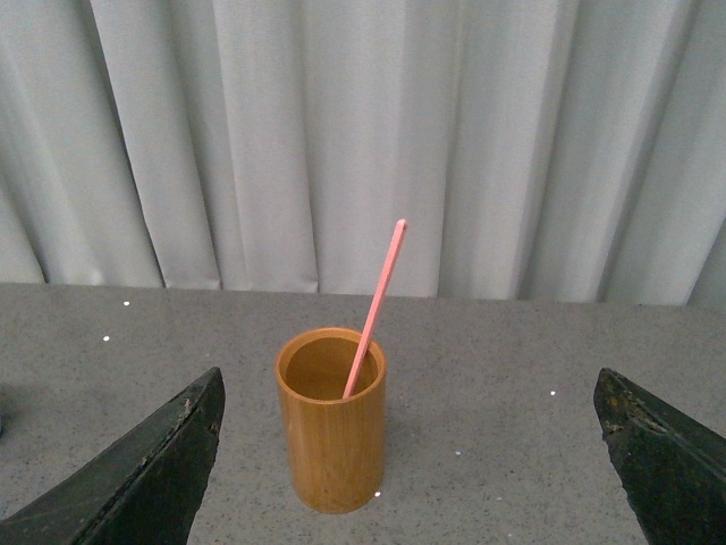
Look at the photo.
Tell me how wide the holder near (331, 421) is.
About 7.4 centimeters.
